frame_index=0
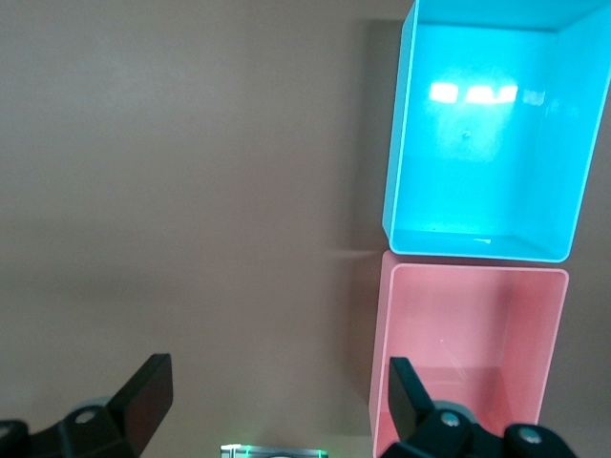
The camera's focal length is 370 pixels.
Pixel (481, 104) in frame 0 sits 54.0 cm from the camera.
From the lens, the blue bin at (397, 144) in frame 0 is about 47.9 cm away.
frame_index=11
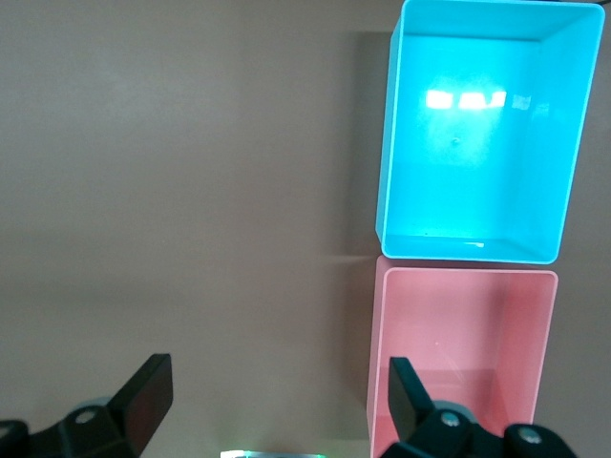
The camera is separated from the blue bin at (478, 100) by 55.3 cm.
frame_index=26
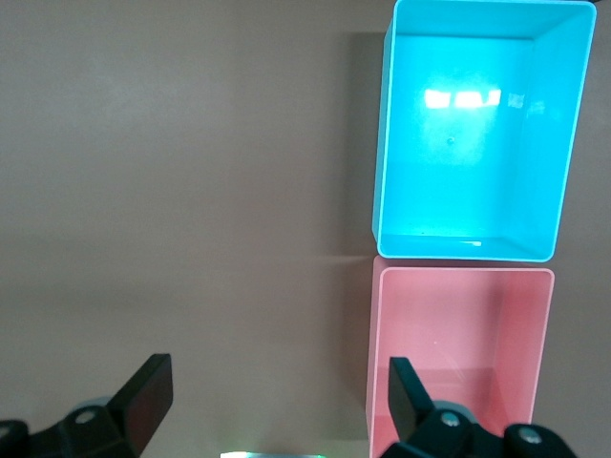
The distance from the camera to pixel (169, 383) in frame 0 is 15.1 cm.
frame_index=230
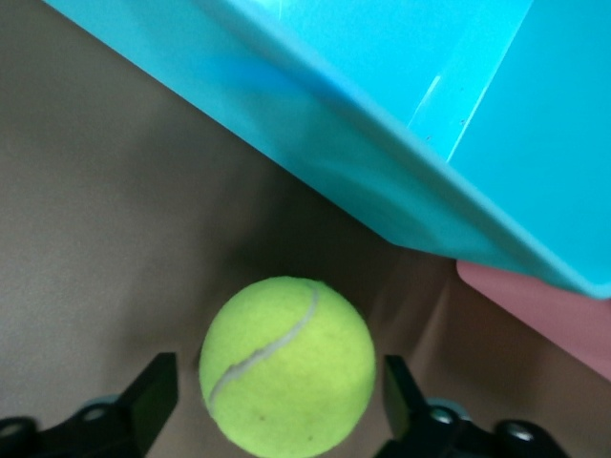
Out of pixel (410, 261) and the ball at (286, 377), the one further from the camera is pixel (410, 261).
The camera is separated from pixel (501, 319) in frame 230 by 22.4 cm.
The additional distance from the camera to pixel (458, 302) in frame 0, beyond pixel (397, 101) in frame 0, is 10.2 cm.
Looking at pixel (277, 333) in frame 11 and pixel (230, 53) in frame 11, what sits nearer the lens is pixel (230, 53) in frame 11.
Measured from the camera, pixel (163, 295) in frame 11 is 61.3 cm away.
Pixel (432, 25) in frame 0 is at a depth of 51.5 cm.
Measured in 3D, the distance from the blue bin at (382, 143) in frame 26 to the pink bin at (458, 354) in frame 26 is 39.5 cm.
